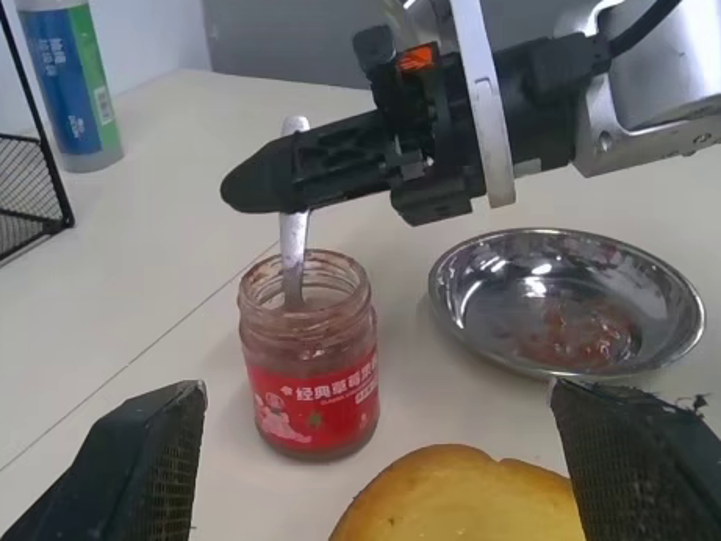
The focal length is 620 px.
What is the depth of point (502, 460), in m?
0.250
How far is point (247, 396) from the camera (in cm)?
31.2
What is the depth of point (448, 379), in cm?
31.4
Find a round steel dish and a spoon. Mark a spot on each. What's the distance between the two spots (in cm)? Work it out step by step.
Round steel dish: at (552, 302), depth ≈ 35.0 cm
Spoon: at (291, 222), depth ≈ 24.4 cm
Gap across the image ≈ 14.4 cm
Depth gap = 35.0 - 24.4 = 10.6 cm
Total distance = sqrt(gap across the image^2 + depth gap^2) = sqrt(14.4^2 + 10.6^2) = 17.9 cm
